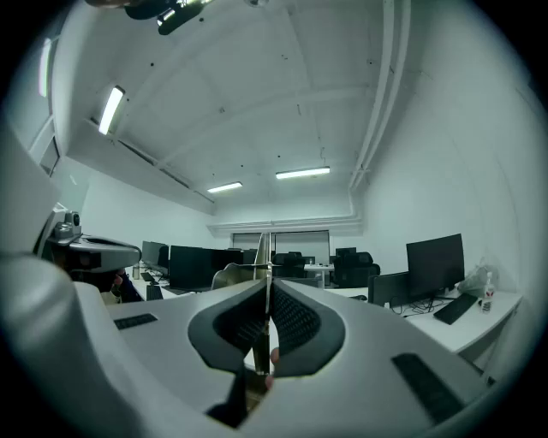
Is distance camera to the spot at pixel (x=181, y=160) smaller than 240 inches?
yes

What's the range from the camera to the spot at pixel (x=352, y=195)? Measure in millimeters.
3311

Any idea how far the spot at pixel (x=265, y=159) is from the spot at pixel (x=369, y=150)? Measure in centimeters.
234.0

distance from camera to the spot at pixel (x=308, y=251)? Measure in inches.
154.0

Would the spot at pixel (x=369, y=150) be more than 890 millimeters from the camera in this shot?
yes

